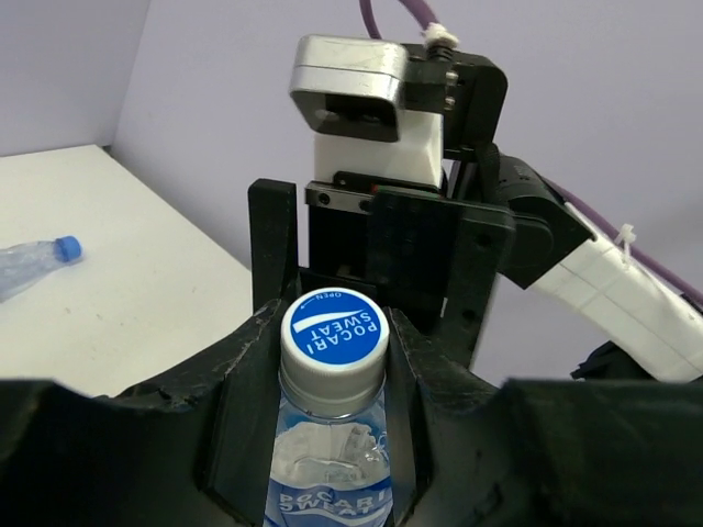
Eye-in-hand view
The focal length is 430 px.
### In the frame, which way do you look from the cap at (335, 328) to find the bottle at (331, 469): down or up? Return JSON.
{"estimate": "down"}

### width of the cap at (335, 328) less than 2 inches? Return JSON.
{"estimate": true}

